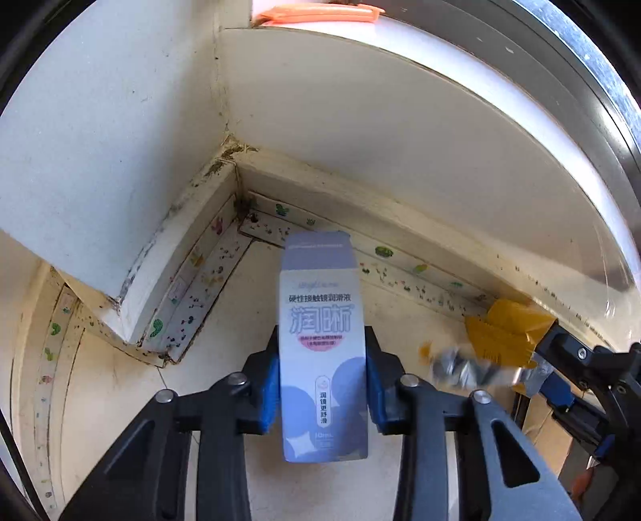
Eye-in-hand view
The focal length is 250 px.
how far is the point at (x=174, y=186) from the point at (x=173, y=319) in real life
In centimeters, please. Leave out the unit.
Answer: 7
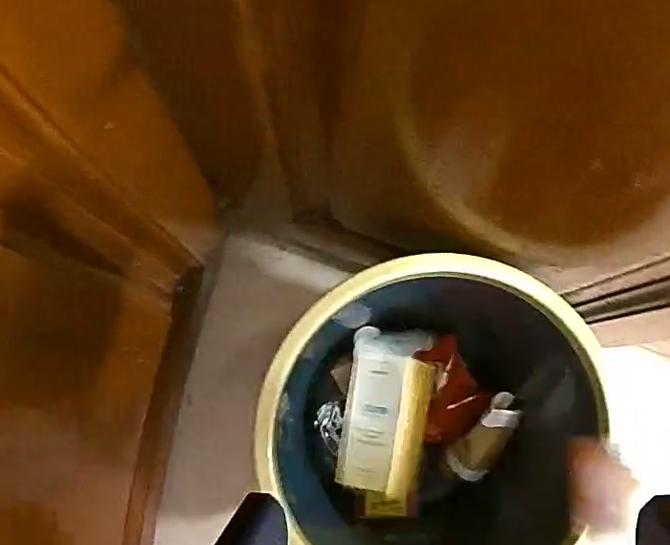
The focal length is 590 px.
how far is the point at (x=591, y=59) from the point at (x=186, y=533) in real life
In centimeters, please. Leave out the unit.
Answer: 54
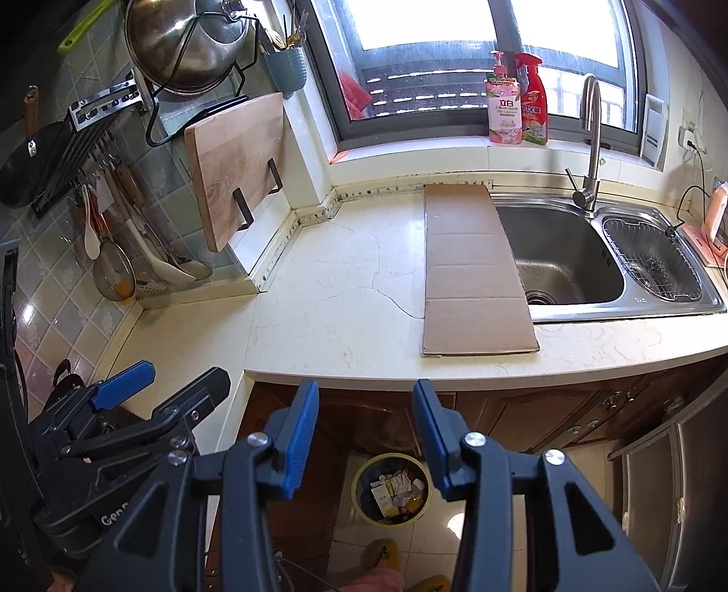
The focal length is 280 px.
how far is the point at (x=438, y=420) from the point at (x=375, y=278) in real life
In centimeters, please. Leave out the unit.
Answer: 43
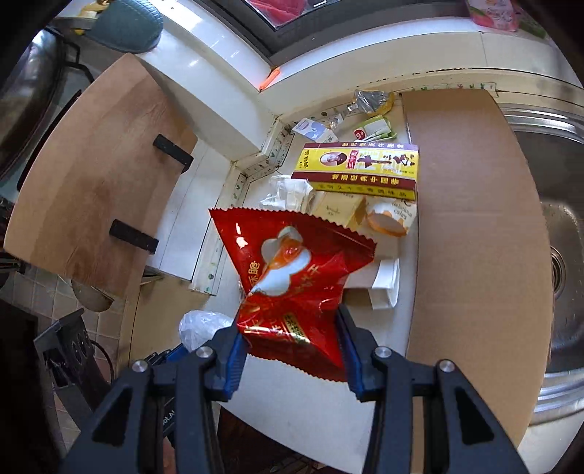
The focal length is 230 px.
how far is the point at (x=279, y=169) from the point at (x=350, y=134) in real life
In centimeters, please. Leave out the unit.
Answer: 15
